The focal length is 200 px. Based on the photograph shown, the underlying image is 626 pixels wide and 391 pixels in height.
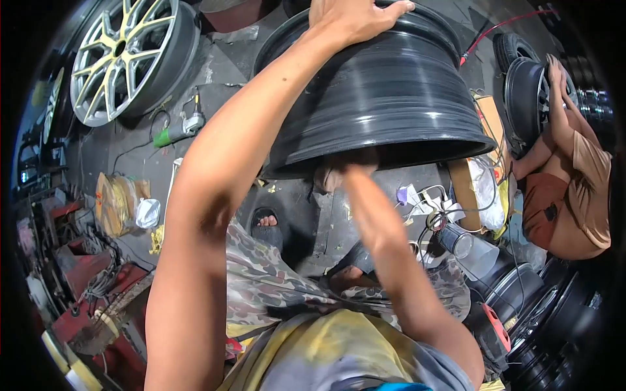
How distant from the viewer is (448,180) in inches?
25.26

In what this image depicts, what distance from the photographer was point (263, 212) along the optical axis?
659mm

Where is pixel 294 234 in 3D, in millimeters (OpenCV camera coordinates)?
(-84, 105, 686)

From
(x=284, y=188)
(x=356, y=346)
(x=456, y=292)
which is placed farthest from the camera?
(x=284, y=188)

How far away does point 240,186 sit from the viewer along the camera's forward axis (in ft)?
0.580

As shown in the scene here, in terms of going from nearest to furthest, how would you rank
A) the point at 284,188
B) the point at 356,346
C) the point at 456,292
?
the point at 356,346
the point at 456,292
the point at 284,188

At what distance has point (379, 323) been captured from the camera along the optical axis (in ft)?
0.844

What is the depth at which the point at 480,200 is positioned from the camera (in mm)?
531

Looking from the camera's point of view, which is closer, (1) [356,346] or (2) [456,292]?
(1) [356,346]

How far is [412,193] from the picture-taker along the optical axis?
0.651 meters

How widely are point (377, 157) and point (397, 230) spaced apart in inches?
11.06

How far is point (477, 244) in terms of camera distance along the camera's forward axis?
558 mm

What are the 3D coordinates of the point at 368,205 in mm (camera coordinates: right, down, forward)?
(91, 3, 361)

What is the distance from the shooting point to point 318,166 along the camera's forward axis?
0.541 m

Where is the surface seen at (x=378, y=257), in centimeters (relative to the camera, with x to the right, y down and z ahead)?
(10.3, 9.4, 32.7)

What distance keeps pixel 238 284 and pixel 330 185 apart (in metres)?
0.380

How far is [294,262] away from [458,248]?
0.609 m

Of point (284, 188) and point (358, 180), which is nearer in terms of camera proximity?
point (358, 180)

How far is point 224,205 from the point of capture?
0.169 metres

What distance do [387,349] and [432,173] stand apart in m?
0.655

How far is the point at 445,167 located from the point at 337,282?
580 mm

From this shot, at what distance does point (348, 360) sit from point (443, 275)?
407 millimetres
